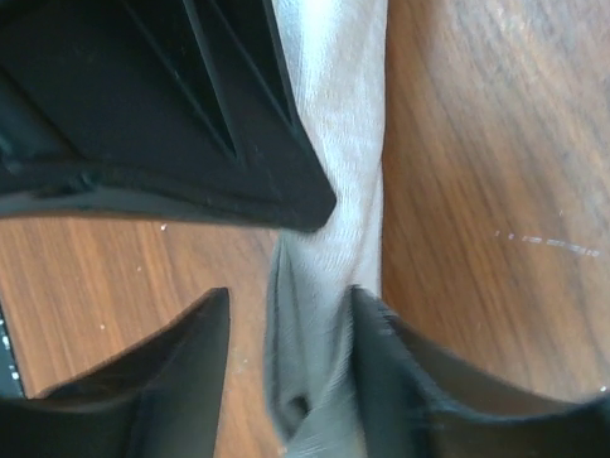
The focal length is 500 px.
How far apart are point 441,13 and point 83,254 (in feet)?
0.780

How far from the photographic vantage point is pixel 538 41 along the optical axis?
0.637ft

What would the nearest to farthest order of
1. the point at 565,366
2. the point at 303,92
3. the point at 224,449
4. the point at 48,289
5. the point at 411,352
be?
the point at 411,352 < the point at 303,92 < the point at 565,366 < the point at 224,449 < the point at 48,289

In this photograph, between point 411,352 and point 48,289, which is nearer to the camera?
point 411,352

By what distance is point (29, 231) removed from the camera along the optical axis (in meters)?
0.318

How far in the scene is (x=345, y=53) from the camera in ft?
0.465

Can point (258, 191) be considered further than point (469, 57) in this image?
No

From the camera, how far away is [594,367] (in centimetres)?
19.2

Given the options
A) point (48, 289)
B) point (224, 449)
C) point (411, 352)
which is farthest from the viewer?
point (48, 289)

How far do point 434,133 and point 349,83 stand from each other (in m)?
0.079

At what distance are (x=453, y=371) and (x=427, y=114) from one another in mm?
150

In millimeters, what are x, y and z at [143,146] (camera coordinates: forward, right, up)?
(84, -28, 14)

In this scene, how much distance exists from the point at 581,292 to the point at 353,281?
10.8 cm

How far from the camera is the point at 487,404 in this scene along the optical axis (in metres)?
0.041

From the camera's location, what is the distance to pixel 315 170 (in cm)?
12.9

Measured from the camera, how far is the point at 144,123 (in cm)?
8.6

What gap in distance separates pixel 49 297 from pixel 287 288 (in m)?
0.245

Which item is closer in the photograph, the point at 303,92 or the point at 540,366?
the point at 303,92

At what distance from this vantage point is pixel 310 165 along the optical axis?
0.418 ft

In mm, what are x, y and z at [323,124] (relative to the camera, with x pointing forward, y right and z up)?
(136, 5, 29)

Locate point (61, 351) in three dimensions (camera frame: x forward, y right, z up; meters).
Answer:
(0.312, -0.157, -0.079)

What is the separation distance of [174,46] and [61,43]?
22mm

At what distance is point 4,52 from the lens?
0.216 feet
